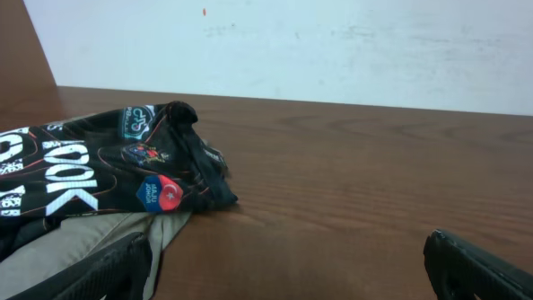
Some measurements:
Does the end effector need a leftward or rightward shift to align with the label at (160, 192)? left
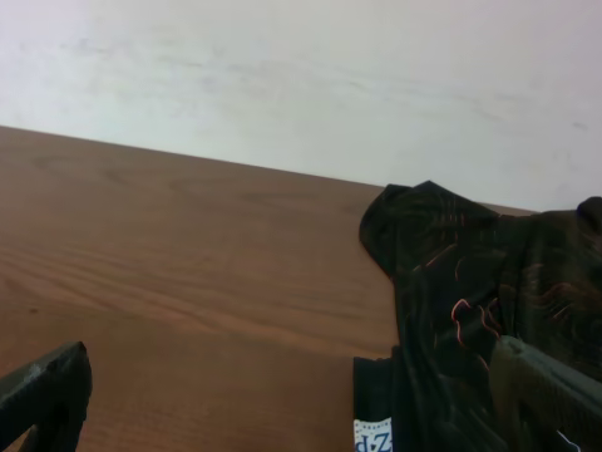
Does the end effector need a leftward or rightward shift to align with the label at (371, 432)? right
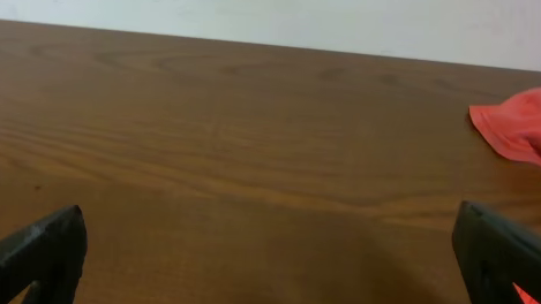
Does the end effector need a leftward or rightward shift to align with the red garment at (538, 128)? right
